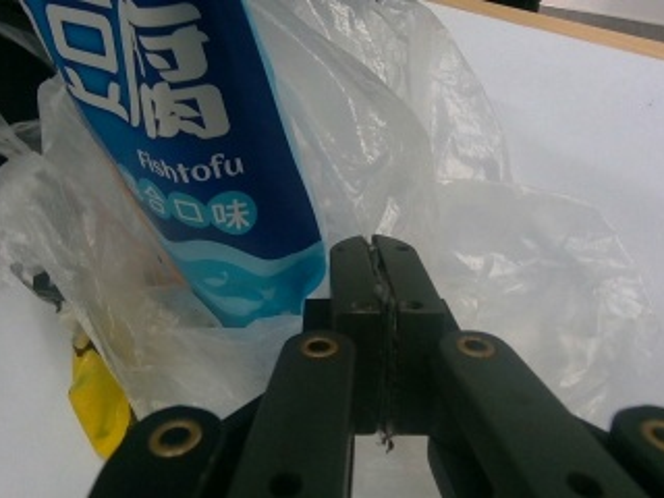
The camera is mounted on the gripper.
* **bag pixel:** [515, 258]
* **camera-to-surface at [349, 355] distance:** 0.071 meters
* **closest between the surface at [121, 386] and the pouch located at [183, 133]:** The pouch located at [183, 133]
